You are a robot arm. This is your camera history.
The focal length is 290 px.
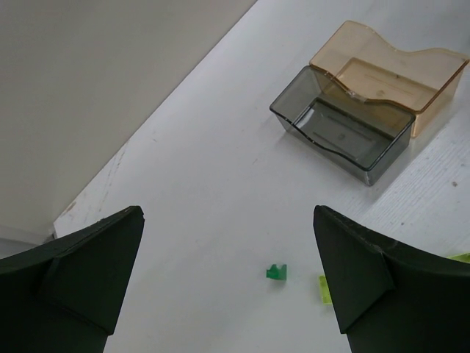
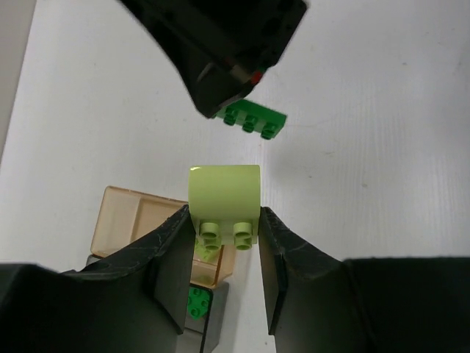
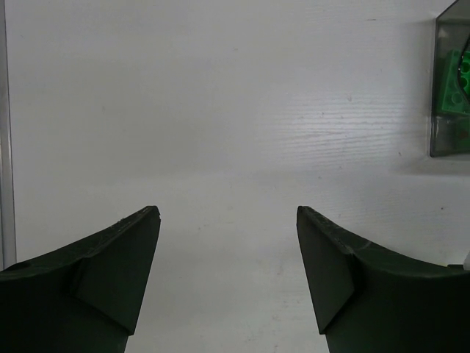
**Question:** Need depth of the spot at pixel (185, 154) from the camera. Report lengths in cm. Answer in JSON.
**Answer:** {"estimate_cm": 30.7}

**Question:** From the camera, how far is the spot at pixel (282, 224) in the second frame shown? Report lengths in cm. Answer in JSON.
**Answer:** {"estimate_cm": 11.3}

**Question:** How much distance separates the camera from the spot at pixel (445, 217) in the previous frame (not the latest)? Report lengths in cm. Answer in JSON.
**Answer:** {"estimate_cm": 28.9}

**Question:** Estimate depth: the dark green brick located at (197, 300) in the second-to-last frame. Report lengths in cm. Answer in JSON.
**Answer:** {"estimate_cm": 32.6}

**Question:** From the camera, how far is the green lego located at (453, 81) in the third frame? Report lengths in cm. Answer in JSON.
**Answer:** {"estimate_cm": 29.5}

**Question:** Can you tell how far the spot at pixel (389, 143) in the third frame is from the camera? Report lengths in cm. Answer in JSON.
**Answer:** {"estimate_cm": 30.5}

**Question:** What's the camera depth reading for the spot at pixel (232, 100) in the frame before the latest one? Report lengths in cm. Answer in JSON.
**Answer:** {"estimate_cm": 16.9}

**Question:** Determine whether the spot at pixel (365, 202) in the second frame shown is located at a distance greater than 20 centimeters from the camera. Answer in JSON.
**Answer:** {"estimate": true}

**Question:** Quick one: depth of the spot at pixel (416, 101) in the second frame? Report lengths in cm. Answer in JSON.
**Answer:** {"estimate_cm": 31.6}

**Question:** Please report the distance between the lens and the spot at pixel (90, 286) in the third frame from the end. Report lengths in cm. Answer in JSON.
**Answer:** {"estimate_cm": 10.0}

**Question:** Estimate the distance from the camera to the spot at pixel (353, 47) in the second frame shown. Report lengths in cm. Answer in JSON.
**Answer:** {"estimate_cm": 34.8}

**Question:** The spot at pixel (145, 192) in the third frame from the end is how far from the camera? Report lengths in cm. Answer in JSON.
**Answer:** {"estimate_cm": 52.8}

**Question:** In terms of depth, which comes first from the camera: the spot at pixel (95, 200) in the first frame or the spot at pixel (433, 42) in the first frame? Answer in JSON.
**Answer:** {"estimate": "spot at pixel (433, 42) in the first frame"}

